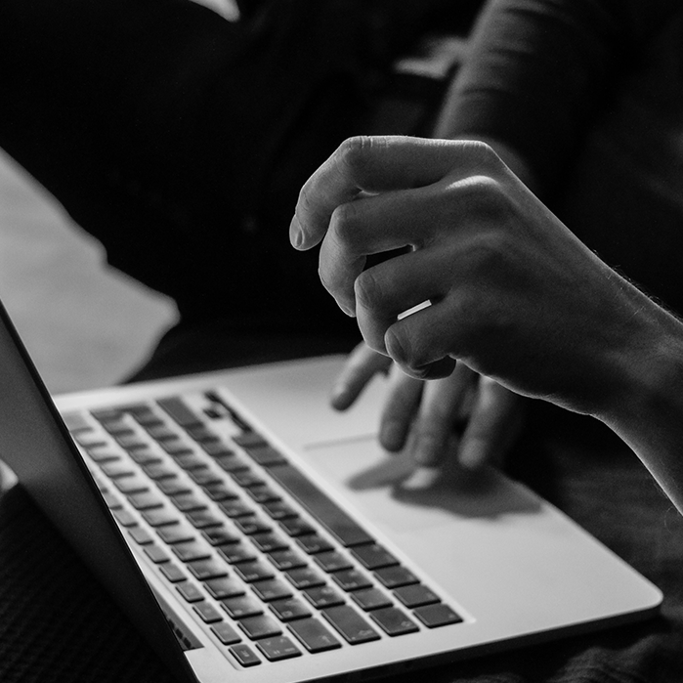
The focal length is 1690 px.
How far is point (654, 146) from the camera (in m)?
1.080
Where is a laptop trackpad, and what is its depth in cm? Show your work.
Position in the image: (412, 489)
Endpoints: (305, 459), (532, 512)
Apparent span = √((532 − 305)² + (512 − 459)²) = 233 px
True span ≈ 13.4 cm
Distance from the camera = focal length × true span ÷ apparent span = 1690 × 13.4 ÷ 233 = 97.2 cm
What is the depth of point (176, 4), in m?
1.228
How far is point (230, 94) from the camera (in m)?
1.195
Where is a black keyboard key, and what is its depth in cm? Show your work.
Position in the image: (320, 506)
Endpoints: (275, 465), (367, 542)
Apparent span = √((367 − 275)² + (542 − 465)²) = 120 px
True span ≈ 6.6 cm
Distance from the camera = focal length × true span ÷ apparent span = 1690 × 6.6 ÷ 120 = 93.0 cm
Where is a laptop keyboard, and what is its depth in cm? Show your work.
Position in the image: (246, 536)
Endpoints: (70, 413), (396, 636)
Apparent span = √((396 − 70)² + (636 − 413)²) = 395 px
True span ≈ 20.5 cm
Distance from the camera = focal length × true span ÷ apparent span = 1690 × 20.5 ÷ 395 = 87.7 cm
